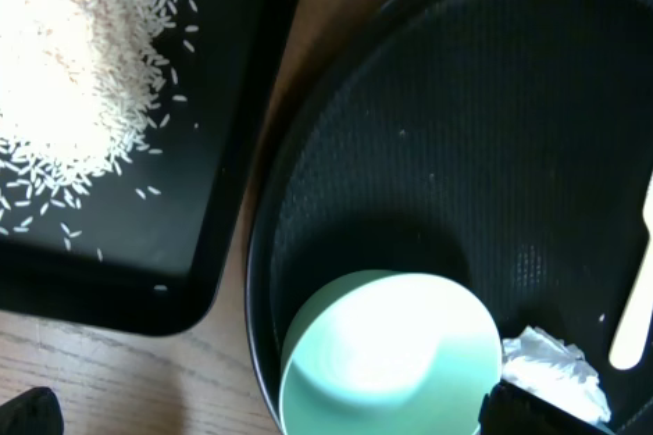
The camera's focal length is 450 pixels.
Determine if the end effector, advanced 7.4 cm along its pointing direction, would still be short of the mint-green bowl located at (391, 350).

yes

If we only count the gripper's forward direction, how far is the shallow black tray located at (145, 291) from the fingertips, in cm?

Roughly 13.2 cm ahead of the tips.

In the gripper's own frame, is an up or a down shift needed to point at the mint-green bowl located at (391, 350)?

To aim directly at the mint-green bowl located at (391, 350), the end effector must shift, in its own frame, down.

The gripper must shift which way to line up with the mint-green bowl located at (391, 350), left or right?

The answer is right.

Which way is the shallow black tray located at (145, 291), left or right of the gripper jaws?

Pretty sure it's left.

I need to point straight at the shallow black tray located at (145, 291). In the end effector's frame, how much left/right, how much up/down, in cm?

Move the gripper 6.6 cm left and 5.1 cm down.

